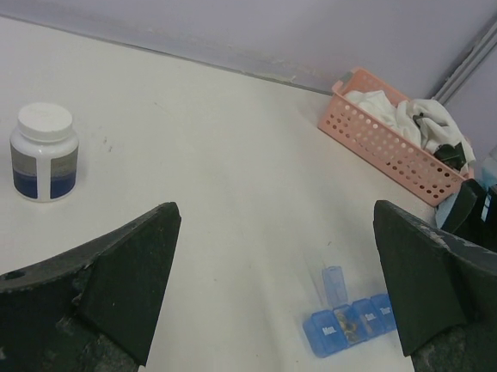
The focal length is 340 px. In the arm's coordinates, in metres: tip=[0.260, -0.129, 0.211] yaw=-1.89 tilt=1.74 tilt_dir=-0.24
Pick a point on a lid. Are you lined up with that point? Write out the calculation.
Lid: pixel (43, 122)
Going straight down, the gripper lands at: (173, 367)
Gap right in the picture: about -0.161 m
Gap up in the picture: about 0.133 m
Picture right, in the arm's axes = (cos(yaw), sin(yaw)) = (cos(-1.89), sin(-1.89)) = (-0.314, -0.949)
Picture up, in the arm's axes = (-sin(yaw), cos(yaw)) = (0.949, -0.314)
Move = gap right * picture right + gap up * picture up = -0.161 * (-0.314, -0.949) + 0.133 * (0.949, -0.314) = (0.177, 0.111) m
New position = tip + move = (0.260, -0.129) + (0.177, 0.111) = (0.437, -0.018) m
Distance to move = sqrt(0.177^2 + 0.111^2) = 0.209 m
Lined up (within 0.02 m)? 0.209 >= 0.02, so no
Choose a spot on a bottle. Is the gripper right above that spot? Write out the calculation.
Bottle: pixel (45, 140)
Going straight down, the gripper lands at: (173, 367)
Gap right in the picture: about -0.156 m
Gap up in the picture: about 0.123 m
Picture right, in the arm's axes = (cos(yaw), sin(yaw)) = (cos(-1.89), sin(-1.89)) = (-0.314, -0.949)
Picture up, in the arm's axes = (-sin(yaw), cos(yaw)) = (0.949, -0.314)
Move = gap right * picture right + gap up * picture up = -0.156 * (-0.314, -0.949) + 0.123 * (0.949, -0.314) = (0.166, 0.109) m
New position = tip + move = (0.260, -0.129) + (0.166, 0.109) = (0.426, -0.020) m
Distance to move = sqrt(0.166^2 + 0.109^2) = 0.199 m
Lined up (within 0.02 m)? 0.199 >= 0.02, so no
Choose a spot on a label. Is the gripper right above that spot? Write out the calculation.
Label: pixel (64, 166)
Going straight down, the gripper lands at: (173, 367)
Gap right in the picture: about -0.142 m
Gap up in the picture: about 0.130 m
Picture right, in the arm's axes = (cos(yaw), sin(yaw)) = (cos(-1.89), sin(-1.89)) = (-0.314, -0.949)
Picture up, in the arm's axes = (-sin(yaw), cos(yaw)) = (0.949, -0.314)
Move = gap right * picture right + gap up * picture up = -0.142 * (-0.314, -0.949) + 0.130 * (0.949, -0.314) = (0.168, 0.094) m
New position = tip + move = (0.260, -0.129) + (0.168, 0.094) = (0.428, -0.035) m
Distance to move = sqrt(0.168^2 + 0.094^2) = 0.193 m
Lined up (within 0.02 m)? 0.193 >= 0.02, so no
